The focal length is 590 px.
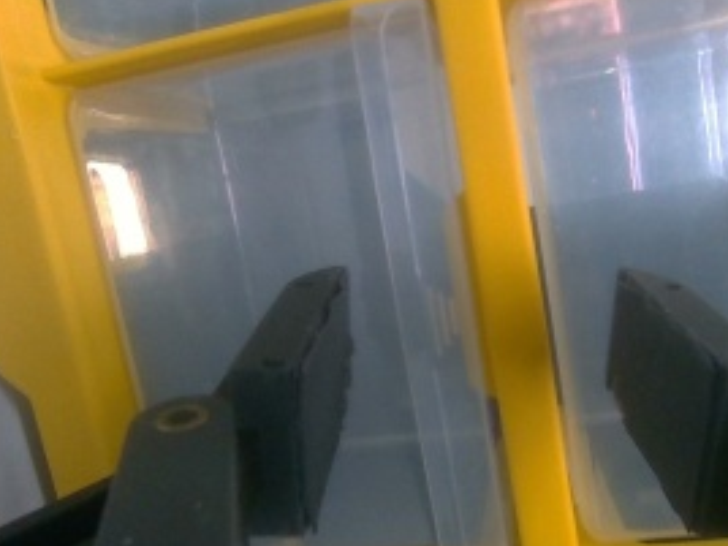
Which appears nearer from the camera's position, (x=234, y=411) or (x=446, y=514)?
(x=234, y=411)

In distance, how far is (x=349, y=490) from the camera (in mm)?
136

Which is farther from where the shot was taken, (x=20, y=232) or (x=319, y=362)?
(x=20, y=232)

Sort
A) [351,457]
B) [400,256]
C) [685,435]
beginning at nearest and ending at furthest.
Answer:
[685,435] < [400,256] < [351,457]

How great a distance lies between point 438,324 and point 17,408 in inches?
3.89

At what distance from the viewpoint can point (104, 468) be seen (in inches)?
5.30

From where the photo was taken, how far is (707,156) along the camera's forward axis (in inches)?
4.31

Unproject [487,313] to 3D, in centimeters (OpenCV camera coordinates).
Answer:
(2.4, 0.8, 11.4)

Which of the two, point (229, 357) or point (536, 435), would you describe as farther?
point (229, 357)

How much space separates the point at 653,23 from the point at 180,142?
9.9 centimetres

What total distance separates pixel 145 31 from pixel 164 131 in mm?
22

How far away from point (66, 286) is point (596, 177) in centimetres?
11.1

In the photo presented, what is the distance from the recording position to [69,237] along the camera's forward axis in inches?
5.18

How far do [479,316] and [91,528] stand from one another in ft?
0.239

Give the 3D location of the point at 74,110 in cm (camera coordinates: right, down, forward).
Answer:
(-6.2, -3.5, 13.4)

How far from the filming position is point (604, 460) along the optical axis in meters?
0.118

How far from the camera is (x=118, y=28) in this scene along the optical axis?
132 mm

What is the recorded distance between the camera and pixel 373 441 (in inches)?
5.14

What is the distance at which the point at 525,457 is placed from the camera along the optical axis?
11.6cm

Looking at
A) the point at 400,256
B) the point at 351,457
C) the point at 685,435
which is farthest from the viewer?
the point at 351,457

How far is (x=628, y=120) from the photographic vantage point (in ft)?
0.364

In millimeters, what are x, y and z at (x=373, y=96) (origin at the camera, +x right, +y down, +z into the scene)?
(2, -32, 109)

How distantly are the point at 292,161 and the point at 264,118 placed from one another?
0.034 ft
